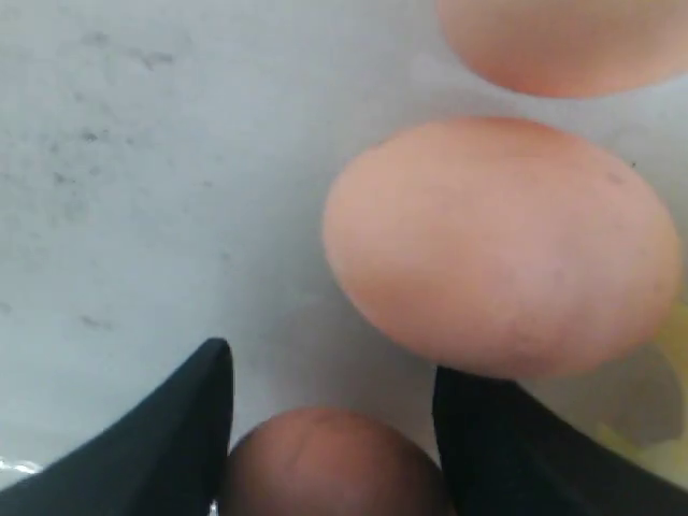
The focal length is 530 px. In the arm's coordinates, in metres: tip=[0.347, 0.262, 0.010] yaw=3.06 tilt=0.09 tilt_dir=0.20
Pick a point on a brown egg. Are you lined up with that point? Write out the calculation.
Brown egg: pixel (327, 462)
Where the gripper would land: (340, 376)
Error right in the image ≈ 0.001 m
Error up in the image ≈ 0.004 m
Image right, in the arm's axes = (cos(yaw), sin(yaw)) = (cos(3.06), sin(3.06)) = (-0.997, 0.082)
Image up, in the arm's axes = (-sin(yaw), cos(yaw)) = (-0.082, -0.997)
Move = error right × image right + error up × image up = 0.001 × (-0.997, 0.082) + 0.004 × (-0.082, -0.997) = (-0.001, -0.004) m
New position = tip + move = (0.347, 0.262) + (-0.001, -0.004) = (0.346, 0.258) m
Length of the move = √((-0.001)² + (-0.004)²) = 0.004 m
Lined up (within 0.02 m)? 0.004 < 0.02, so yes
